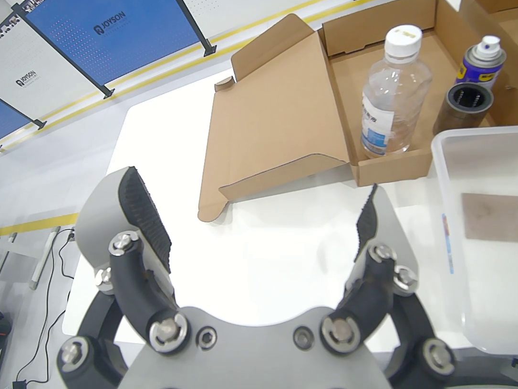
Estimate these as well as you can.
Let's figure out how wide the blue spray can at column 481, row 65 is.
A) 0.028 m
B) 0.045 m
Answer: B
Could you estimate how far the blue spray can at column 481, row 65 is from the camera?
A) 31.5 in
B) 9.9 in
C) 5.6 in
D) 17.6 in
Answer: B
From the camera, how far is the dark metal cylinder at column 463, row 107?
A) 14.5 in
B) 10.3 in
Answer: B
